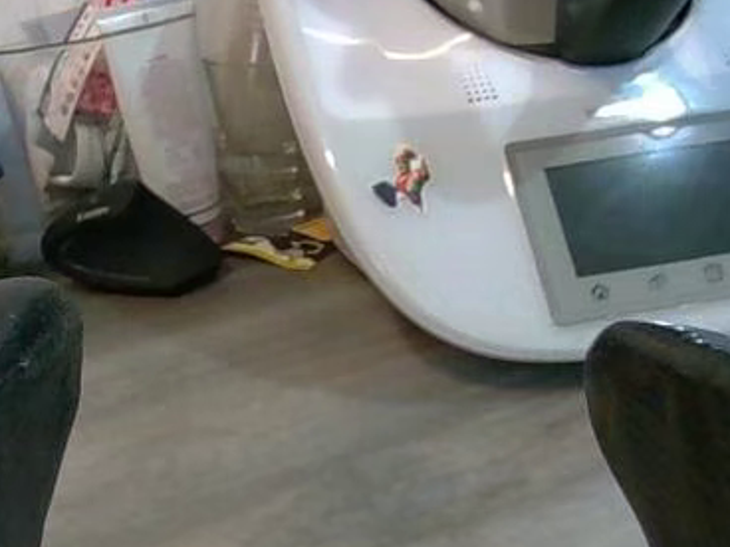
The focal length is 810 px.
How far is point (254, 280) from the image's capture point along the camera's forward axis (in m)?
0.500

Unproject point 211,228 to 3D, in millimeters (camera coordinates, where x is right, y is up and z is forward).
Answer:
(-104, 31, 537)

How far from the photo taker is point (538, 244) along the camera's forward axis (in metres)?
0.348

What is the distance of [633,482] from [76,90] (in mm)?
485

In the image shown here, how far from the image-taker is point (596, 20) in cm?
36.3

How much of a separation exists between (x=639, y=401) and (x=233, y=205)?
19.13 inches

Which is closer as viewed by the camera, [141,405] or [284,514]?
[284,514]

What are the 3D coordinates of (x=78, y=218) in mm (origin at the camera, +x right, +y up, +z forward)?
(-177, 34, 483)

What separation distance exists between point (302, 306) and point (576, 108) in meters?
0.182

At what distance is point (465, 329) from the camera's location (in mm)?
334

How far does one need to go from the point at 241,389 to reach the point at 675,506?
0.303 m

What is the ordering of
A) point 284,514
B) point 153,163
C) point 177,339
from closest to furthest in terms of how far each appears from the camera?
point 284,514, point 177,339, point 153,163

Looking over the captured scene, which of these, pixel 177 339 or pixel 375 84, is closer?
pixel 375 84

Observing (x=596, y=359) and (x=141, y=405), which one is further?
(x=141, y=405)

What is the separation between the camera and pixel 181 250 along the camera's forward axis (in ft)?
1.619

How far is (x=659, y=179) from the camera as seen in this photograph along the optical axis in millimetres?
363

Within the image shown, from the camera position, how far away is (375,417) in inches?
13.52

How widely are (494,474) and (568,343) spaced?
0.067 meters

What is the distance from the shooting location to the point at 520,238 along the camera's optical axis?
34.8 cm

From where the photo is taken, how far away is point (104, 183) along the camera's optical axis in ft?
1.710

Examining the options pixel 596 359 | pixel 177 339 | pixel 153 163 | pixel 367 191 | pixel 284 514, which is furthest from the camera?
pixel 153 163

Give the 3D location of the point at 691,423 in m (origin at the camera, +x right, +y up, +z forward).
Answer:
(0.033, -0.015, 0.084)

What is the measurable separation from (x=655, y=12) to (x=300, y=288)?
240mm
